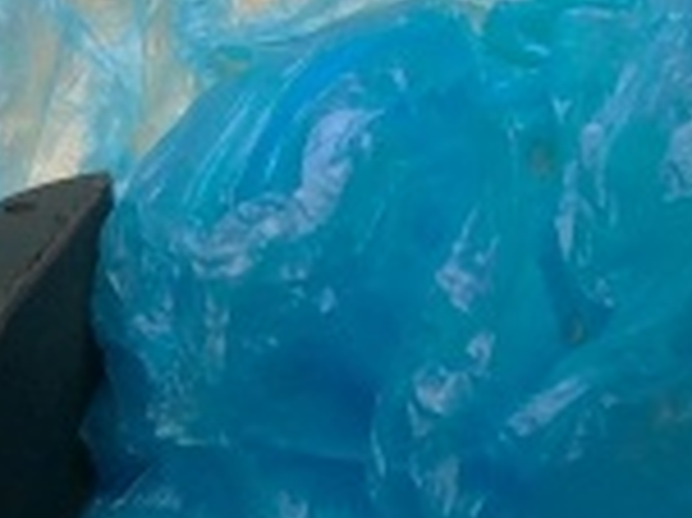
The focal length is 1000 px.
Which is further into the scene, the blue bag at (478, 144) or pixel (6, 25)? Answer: pixel (6, 25)
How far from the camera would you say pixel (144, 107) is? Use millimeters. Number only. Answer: 128
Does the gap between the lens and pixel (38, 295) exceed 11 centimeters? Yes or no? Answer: No
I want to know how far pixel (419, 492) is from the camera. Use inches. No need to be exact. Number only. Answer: 4
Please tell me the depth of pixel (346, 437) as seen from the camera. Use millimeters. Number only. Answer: 97
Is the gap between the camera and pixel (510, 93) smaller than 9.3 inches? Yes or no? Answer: Yes
